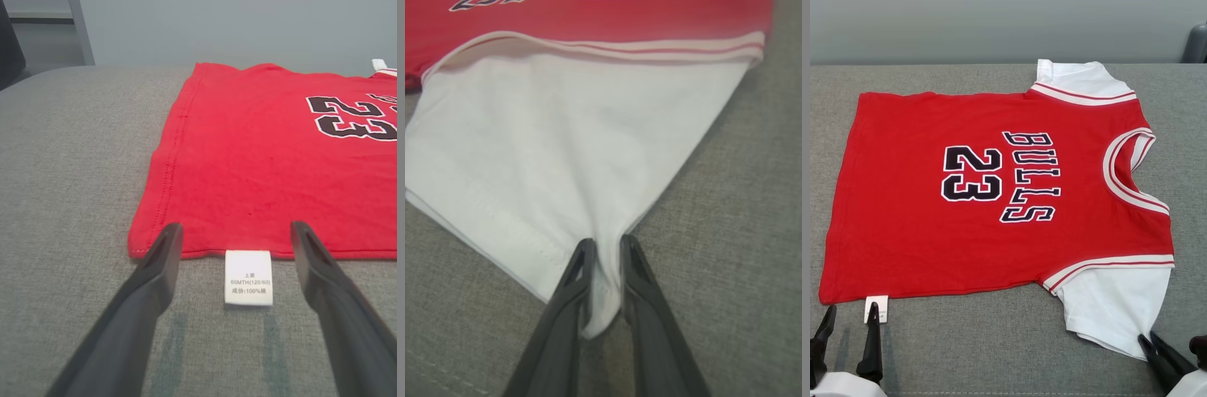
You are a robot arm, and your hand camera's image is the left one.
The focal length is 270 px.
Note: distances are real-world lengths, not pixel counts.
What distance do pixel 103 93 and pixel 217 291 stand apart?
28.0 centimetres

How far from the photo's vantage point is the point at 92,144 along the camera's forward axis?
25.0cm

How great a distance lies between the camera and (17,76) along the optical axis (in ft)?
4.547

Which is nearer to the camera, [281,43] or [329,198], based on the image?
[329,198]

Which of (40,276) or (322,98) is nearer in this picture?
(40,276)

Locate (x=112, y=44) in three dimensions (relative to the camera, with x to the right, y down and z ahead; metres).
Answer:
(-0.206, -0.371, 0.670)

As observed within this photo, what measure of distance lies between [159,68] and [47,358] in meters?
0.374

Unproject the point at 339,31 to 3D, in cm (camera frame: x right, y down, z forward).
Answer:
(31.4, -37.7, 55.0)

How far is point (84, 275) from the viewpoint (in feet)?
0.545

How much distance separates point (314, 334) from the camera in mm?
134

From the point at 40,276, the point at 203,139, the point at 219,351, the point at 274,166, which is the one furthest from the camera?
the point at 203,139

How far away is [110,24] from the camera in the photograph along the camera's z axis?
63.6cm

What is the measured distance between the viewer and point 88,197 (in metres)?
0.204

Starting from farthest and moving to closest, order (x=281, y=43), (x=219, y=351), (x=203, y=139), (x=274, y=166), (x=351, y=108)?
(x=281, y=43) > (x=351, y=108) > (x=203, y=139) > (x=274, y=166) > (x=219, y=351)

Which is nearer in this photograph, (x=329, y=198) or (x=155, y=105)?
(x=329, y=198)

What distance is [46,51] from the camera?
170.9 centimetres

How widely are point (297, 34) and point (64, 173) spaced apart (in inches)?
23.31

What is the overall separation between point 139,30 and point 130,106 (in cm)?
44.9

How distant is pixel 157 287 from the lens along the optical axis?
0.263 ft

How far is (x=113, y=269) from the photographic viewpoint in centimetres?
16.7

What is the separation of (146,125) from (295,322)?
0.696ft

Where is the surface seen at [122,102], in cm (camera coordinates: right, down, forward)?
(-8.3, -10.6, 30.9)

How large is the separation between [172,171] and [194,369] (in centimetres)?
12.8
